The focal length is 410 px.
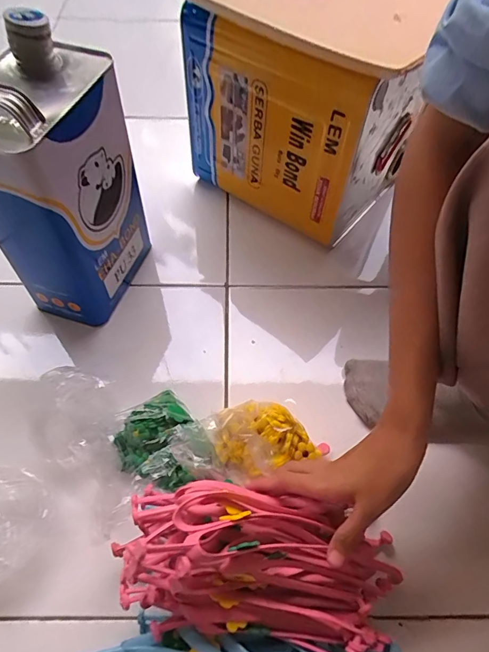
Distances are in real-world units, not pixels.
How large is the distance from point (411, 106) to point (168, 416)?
487 mm

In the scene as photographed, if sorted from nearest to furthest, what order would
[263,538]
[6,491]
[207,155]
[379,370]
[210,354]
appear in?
[263,538], [6,491], [379,370], [207,155], [210,354]

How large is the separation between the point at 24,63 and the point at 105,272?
0.202 meters

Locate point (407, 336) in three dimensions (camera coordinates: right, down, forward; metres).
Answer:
(0.124, 0.010, 0.315)

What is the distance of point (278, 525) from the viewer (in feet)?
1.059

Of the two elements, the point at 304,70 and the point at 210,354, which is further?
the point at 210,354

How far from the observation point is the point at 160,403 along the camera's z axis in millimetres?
429

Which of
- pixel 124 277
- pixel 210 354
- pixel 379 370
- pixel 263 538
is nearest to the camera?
pixel 263 538

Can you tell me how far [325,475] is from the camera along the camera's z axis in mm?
317

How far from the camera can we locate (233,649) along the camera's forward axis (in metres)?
0.293

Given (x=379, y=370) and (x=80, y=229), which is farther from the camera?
(x=379, y=370)

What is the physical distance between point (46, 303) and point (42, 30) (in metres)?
0.269

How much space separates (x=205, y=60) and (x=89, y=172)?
0.221 metres

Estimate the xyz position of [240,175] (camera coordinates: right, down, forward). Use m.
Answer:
(-0.006, -0.208, 0.610)

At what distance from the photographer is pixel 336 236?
24.19 inches

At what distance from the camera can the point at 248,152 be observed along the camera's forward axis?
22.72 inches

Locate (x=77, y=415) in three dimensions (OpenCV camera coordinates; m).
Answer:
(-0.175, 0.095, 0.416)

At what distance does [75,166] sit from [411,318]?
1.046 feet

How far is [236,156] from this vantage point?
23.41 inches

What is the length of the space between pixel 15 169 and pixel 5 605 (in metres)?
0.384

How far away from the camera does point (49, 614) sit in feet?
1.129

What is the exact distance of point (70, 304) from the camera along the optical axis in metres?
0.495

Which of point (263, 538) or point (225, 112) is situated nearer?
point (263, 538)
